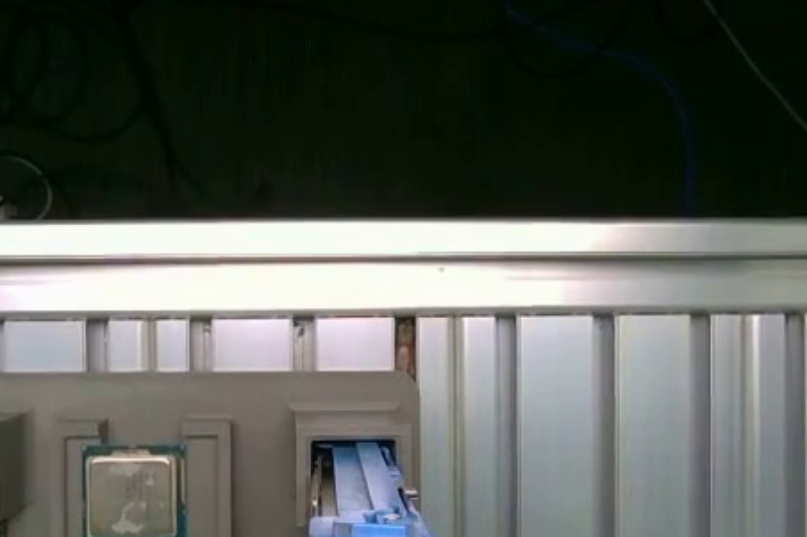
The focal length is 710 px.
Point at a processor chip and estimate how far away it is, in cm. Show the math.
Position in the image: (136, 511)
Edges: (84, 497), (181, 497)
Size in the image = 181 - 84 = 97 px
Actual size ≈ 3.4 cm
Depth = focal length · actual size / size in the image = 710 · 3.4 / 97 = 24.9 cm
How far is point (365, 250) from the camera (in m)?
0.276
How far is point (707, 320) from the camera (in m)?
0.283
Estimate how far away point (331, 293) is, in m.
0.276
